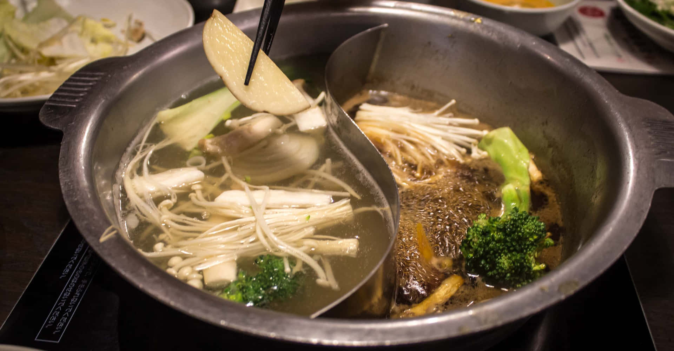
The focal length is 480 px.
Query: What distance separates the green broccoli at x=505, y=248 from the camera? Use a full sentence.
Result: The image puts the green broccoli at x=505, y=248 at a depth of 24.2 centimeters.
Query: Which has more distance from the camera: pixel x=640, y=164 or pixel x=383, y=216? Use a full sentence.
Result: As for pixel x=383, y=216 and pixel x=640, y=164, the farther away is pixel x=383, y=216.
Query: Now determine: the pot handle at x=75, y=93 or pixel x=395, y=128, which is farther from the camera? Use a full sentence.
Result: Between the pot handle at x=75, y=93 and pixel x=395, y=128, the object deeper in the scene is pixel x=395, y=128.
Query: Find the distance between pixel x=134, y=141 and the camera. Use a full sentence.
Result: The z-distance from the camera to pixel x=134, y=141 is 30.4 centimeters.
